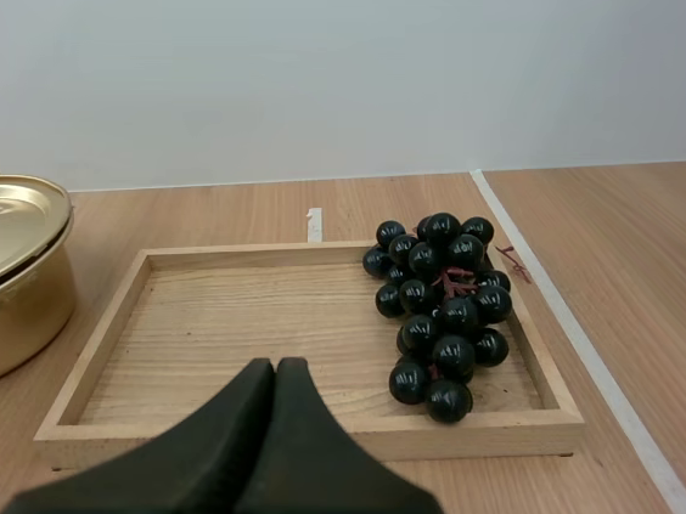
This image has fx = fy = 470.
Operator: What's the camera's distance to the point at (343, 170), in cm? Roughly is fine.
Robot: 48 centimeters
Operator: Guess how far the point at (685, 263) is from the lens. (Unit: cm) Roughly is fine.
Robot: 35 centimeters
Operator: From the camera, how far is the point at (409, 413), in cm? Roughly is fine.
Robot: 24 centimeters
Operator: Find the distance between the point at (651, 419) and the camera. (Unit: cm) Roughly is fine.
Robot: 25 centimeters
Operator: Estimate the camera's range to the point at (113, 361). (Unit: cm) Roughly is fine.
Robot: 28 centimeters
